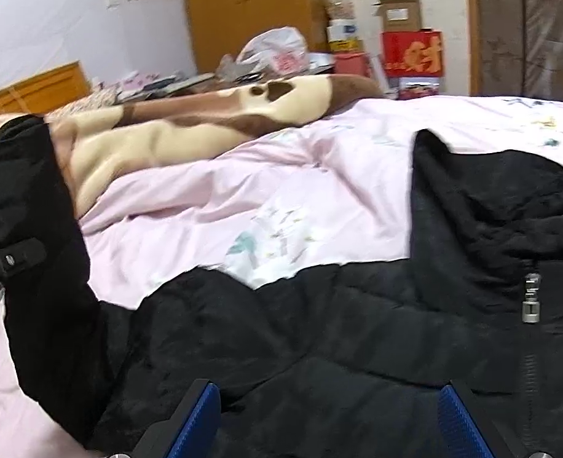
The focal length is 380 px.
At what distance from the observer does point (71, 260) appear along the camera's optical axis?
244 millimetres

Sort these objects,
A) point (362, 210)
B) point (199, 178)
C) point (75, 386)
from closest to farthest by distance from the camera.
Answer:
1. point (75, 386)
2. point (362, 210)
3. point (199, 178)

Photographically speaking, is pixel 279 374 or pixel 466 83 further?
pixel 466 83

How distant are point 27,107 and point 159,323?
1412mm

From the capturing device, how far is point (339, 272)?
0.34 metres

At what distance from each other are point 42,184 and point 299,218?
1.093 feet

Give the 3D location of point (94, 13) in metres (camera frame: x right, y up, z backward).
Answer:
(-0.972, 1.129, -1.537)

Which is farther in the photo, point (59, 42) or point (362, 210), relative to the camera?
point (59, 42)

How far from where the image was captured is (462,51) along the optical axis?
2198 mm

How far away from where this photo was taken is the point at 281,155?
75.7 cm

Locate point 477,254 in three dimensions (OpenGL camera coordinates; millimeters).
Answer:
(171, -19, -301)

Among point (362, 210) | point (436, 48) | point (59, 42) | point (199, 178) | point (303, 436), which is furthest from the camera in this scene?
point (436, 48)

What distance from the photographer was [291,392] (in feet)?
0.79

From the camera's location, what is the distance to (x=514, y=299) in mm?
268

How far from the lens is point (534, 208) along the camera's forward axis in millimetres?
356

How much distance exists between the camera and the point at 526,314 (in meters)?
0.26

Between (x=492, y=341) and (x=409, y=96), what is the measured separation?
2.42 meters

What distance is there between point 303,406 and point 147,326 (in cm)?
15.2

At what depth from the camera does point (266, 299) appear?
1.053 feet

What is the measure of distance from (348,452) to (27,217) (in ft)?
0.86

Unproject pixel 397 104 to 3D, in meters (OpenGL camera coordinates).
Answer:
(0.301, 0.343, -0.950)

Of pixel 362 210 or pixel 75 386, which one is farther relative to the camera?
pixel 362 210

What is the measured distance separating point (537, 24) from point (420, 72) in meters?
1.11
